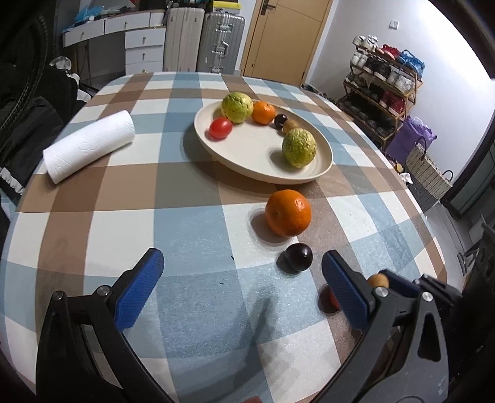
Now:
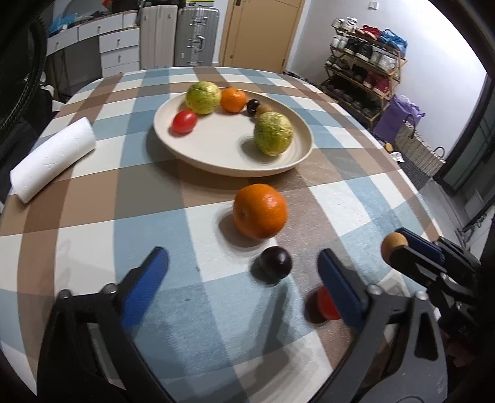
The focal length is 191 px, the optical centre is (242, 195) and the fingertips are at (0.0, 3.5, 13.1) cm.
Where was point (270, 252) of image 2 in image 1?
[295, 247]
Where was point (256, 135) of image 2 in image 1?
[285, 148]
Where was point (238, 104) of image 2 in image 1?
[268, 117]
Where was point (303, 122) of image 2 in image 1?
[324, 139]
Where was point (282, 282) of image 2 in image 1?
[302, 275]
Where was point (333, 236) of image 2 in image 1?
[344, 241]
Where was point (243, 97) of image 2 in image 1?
[273, 111]
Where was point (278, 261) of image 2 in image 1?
[302, 254]
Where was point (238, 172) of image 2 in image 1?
[268, 178]
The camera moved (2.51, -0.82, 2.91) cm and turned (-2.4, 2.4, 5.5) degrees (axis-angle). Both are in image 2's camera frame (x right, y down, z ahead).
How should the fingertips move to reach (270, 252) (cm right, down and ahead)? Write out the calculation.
Same point in image 1: (295, 247)
Lens distortion: too large to triangulate
Depth by eye ≈ 14.5 cm
Right of the camera ≈ 2.2 cm
Down from the camera ≈ 4.5 cm
Offset = (right, down, depth) − fingertips = (2.2, 4.5, 14.5) − (0.0, 3.5, 13.1) = (2.2, 1.0, 1.4) cm
Would closing now pinch that exact spot? maybe
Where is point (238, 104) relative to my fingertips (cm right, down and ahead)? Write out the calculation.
Same point in image 1: (268, 117)
Lens distortion: too large to triangulate
Depth by eye ≈ 28.9 cm
Right of the camera ≈ -0.7 cm
Down from the camera ≈ -14.9 cm
Offset = (right, down, depth) − fingertips = (-0.7, -14.9, 28.9) − (0.0, 3.5, 13.1) = (-0.7, -18.4, 15.8) cm
Would closing now pinch that exact spot? no
